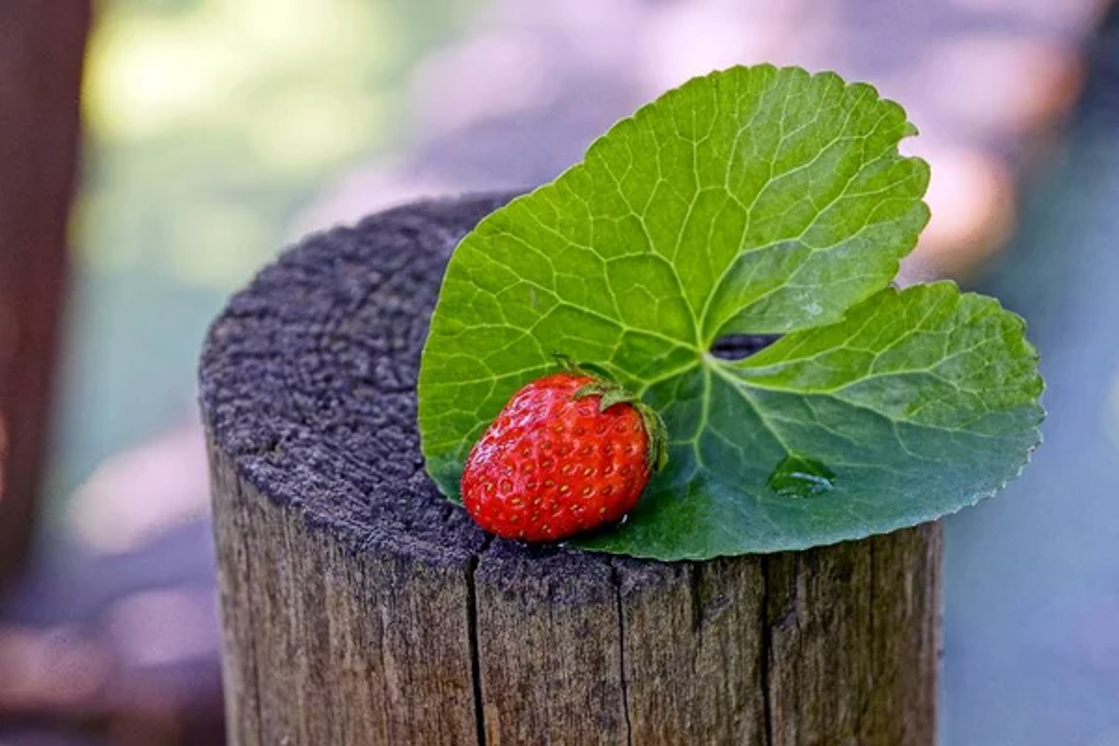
**Give your best guess for how wide the strawberry at (562, 457) is. A rough figure will do. Answer in a sentence.**
The width across the strawberry at (562, 457) works out to 2cm.

**To pick up the green leaf at (722, 267), how wide is it across? A rough figure will do. Answer in a sentence.**
The physical width of the green leaf at (722, 267) comes out to 9cm.

**Measure longest side of the strawberry stem at (620, 398). A rough figure will do. Answer in a sentence.**
The longest visible dimension of the strawberry stem at (620, 398) is 2cm.

